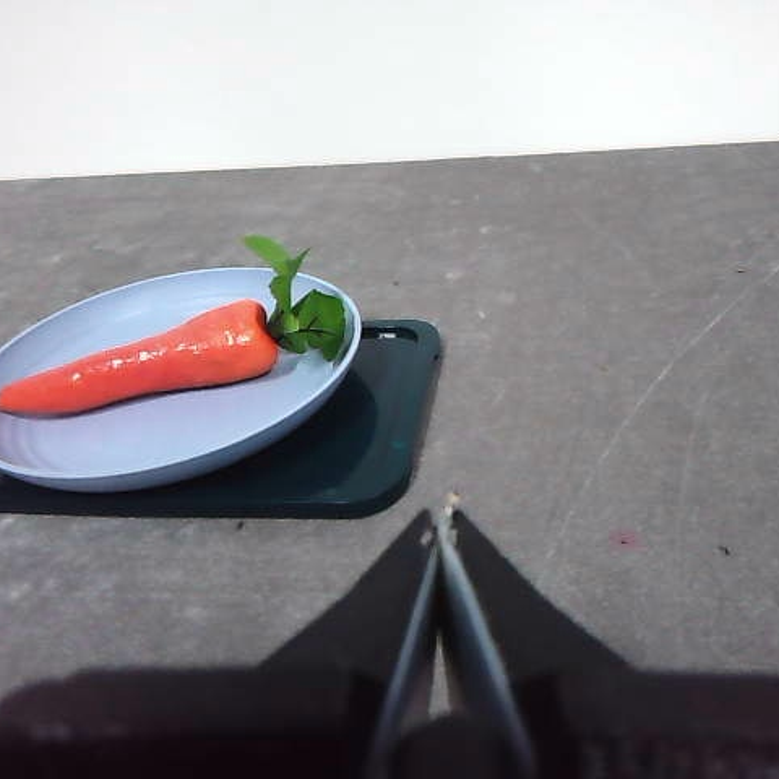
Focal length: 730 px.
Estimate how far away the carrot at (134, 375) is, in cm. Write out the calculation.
True span ≈ 12.8 cm
Edge pixels: (22, 413), (268, 331)
Span in pixels = √((268 - 22)² + (413 - 331)²) = 259 px
Distance = focal length · true span / span in pixels = 730 · 12.8 / 259 = 36.1 cm
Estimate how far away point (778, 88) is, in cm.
67.7
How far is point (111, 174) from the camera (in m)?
0.810
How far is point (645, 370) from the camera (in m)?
0.389
